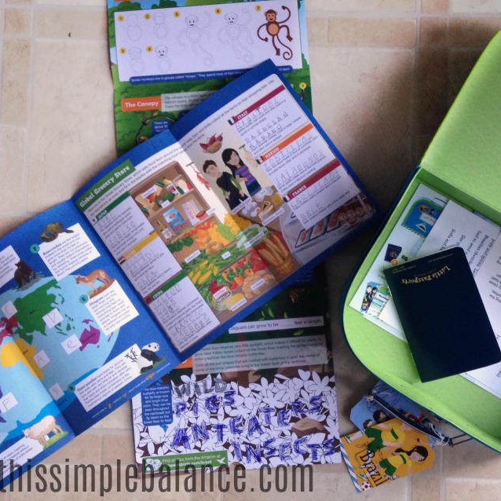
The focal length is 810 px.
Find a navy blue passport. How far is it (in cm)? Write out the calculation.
Pixel: (443, 314)
Endpoints: (419, 259), (466, 371)
Size in the image = sqrt((466 - 419)^2 + (371 - 259)^2) = 121 px
True size: about 12.4 cm
Depth = focal length * true size / size in the image = 810 * 12.4 / 121 = 83.0 cm
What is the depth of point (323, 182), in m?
0.932
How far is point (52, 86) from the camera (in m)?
0.964
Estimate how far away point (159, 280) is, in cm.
92.9
